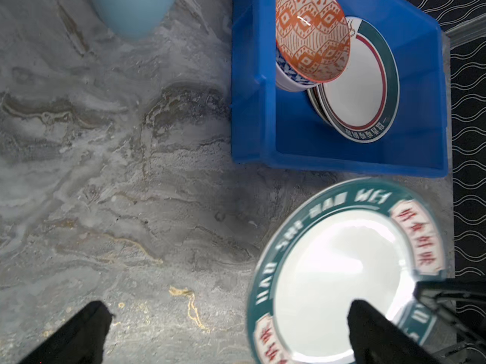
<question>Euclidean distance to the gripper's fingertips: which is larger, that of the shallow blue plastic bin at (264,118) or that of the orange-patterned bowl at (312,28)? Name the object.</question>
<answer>the orange-patterned bowl</answer>
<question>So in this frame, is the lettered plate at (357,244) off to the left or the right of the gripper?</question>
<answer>right</answer>
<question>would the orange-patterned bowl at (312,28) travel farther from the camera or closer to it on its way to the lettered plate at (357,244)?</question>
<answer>closer</answer>
